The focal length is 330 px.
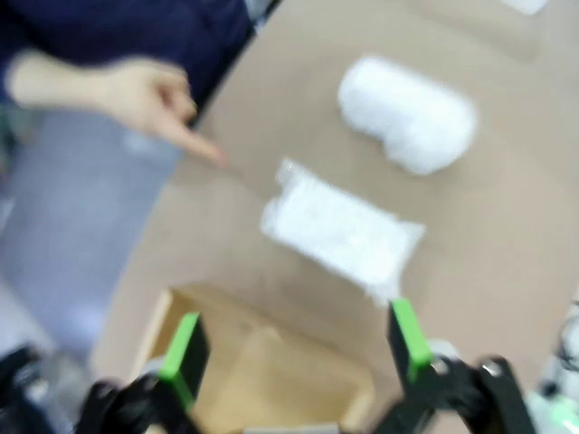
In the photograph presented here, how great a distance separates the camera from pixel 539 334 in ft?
1.105

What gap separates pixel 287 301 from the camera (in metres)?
0.397

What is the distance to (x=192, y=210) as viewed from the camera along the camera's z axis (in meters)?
0.431

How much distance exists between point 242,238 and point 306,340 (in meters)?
0.150

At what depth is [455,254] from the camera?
37.1cm

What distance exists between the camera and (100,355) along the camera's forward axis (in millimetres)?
433

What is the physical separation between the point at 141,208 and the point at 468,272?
1.499 meters

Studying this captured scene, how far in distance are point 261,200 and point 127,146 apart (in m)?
1.490

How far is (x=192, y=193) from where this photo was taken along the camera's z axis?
0.434 metres

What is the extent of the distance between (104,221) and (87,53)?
1388mm

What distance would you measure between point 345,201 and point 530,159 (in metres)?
0.282

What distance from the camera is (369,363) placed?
372mm

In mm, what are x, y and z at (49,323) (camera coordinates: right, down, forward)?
(-1465, 608, 1529)

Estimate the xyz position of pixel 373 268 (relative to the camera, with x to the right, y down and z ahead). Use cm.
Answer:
(8.4, 4.7, 33.3)

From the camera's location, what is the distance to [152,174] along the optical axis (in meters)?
1.527

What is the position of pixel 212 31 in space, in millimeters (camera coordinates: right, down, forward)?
(-135, -322, 477)

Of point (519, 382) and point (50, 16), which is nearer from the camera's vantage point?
point (50, 16)

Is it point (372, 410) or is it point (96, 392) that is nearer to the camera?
point (96, 392)

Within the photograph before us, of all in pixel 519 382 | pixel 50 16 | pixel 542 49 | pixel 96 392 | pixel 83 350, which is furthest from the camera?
pixel 83 350

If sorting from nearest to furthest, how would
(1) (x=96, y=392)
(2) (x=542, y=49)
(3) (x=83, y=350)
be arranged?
(1) (x=96, y=392) → (2) (x=542, y=49) → (3) (x=83, y=350)

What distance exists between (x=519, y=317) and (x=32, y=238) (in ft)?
7.700

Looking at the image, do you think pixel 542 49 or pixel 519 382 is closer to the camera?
pixel 519 382

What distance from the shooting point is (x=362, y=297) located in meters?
0.384
